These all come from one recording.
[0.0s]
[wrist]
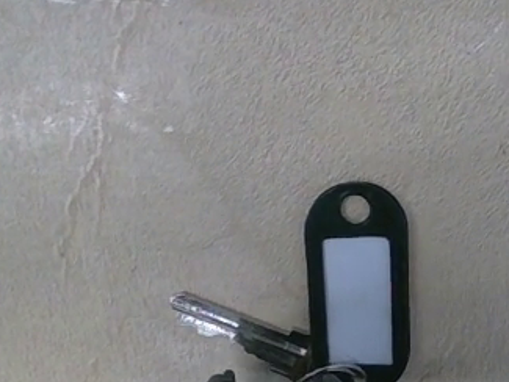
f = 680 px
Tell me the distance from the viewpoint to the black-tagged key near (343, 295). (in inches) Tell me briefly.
The black-tagged key near (343, 295) sits about 5.8 inches away.
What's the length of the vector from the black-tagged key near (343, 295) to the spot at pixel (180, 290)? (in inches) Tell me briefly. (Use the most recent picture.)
Somewhere around 1.5 inches.
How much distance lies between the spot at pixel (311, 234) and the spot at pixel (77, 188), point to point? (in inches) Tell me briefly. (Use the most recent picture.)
About 2.1 inches, straight-line.
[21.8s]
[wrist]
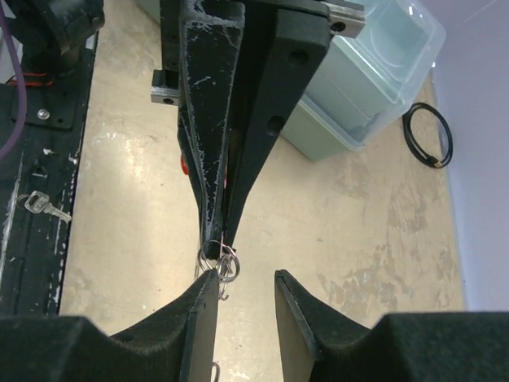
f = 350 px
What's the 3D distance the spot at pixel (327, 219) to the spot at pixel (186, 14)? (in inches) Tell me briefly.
About 20.3 inches, straight-line.
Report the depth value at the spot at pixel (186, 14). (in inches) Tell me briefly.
About 4.7 inches.
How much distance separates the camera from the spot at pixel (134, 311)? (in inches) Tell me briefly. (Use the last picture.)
Roughly 17.4 inches.
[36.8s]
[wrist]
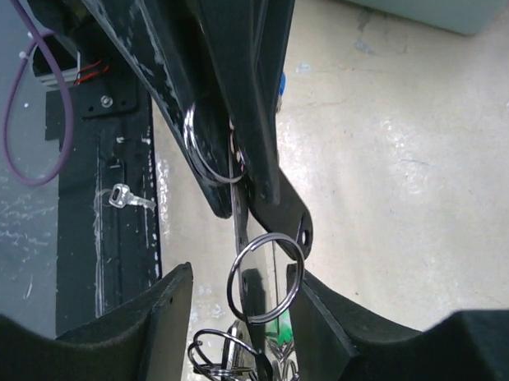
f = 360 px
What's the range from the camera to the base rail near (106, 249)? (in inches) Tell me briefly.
It's about 14.6 inches away.
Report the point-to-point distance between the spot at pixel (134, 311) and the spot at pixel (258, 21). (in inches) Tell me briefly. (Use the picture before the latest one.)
That's roughly 16.1 inches.
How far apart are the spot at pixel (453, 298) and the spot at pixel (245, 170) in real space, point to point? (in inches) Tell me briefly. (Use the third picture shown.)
My estimate is 12.3 inches.
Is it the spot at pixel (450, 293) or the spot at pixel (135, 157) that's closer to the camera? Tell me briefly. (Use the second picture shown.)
The spot at pixel (135, 157), it seems.
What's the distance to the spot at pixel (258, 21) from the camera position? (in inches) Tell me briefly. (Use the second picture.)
Looks like 5.2 inches.
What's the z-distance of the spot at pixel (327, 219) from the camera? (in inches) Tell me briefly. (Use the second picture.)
The depth is 23.7 inches.
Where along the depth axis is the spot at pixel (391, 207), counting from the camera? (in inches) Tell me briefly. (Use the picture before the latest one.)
It's roughly 26.4 inches from the lens.
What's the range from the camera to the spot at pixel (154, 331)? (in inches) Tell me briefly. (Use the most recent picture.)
About 3.0 inches from the camera.
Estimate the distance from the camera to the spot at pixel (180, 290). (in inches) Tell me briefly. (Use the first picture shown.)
Estimated at 6.1 inches.
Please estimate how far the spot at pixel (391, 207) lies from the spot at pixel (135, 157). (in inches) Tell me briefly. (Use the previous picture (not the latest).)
Straight line: 18.4 inches.
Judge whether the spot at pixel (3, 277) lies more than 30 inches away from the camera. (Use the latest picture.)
No.
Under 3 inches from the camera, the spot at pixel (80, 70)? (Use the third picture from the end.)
No.
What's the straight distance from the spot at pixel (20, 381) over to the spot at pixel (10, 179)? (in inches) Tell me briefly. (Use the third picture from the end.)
I get 2.0 inches.
